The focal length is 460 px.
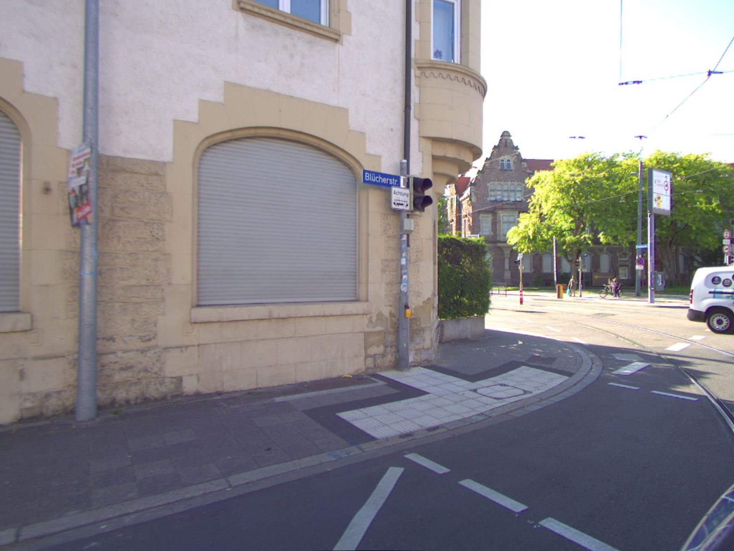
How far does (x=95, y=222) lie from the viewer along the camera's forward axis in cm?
493

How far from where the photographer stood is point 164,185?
561 cm

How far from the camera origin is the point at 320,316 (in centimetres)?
679

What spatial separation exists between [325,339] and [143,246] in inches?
109

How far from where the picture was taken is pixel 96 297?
17.2ft

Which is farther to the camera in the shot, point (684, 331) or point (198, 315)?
point (684, 331)

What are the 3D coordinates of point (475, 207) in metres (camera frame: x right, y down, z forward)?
(14.59, -8.78, 61.12)

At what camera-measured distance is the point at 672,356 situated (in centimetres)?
880

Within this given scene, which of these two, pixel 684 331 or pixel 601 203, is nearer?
pixel 684 331

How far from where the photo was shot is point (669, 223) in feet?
151

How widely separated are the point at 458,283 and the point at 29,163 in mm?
8169

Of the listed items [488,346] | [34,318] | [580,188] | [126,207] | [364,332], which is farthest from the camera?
[580,188]

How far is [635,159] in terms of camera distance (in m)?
41.6

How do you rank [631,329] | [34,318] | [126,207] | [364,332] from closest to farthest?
[34,318] → [126,207] → [364,332] → [631,329]

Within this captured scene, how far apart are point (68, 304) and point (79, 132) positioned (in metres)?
1.85

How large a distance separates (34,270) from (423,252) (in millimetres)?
5432

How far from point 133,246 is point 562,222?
4767 centimetres

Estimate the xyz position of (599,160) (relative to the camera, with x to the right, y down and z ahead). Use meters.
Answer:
(21.71, -10.26, 42.16)

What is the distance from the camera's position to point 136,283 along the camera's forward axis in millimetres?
5461

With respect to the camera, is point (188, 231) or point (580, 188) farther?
point (580, 188)

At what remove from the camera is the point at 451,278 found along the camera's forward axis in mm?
10416

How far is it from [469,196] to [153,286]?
6045 centimetres

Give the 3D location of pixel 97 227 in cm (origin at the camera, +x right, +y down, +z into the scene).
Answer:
(-308, -52, 522)
